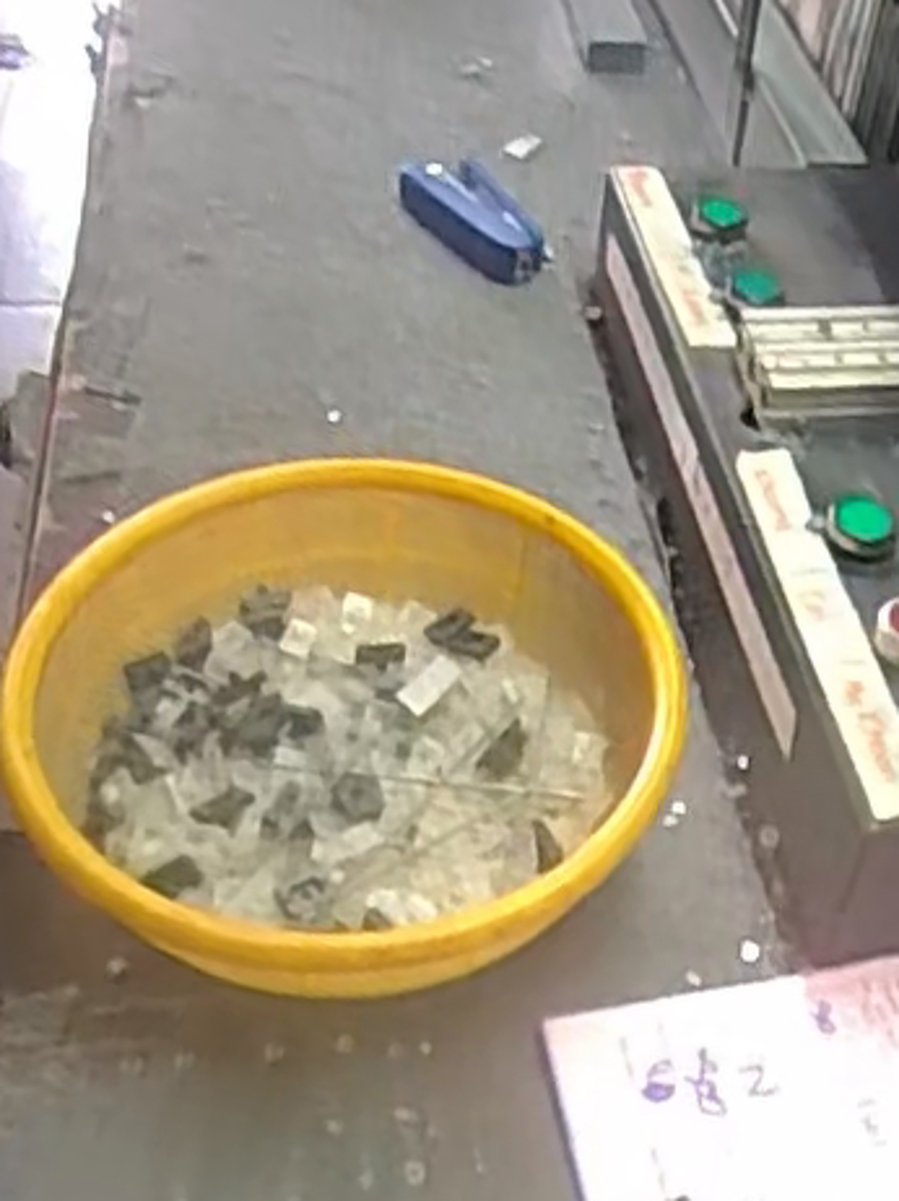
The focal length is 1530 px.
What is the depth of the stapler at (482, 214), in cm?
90.2
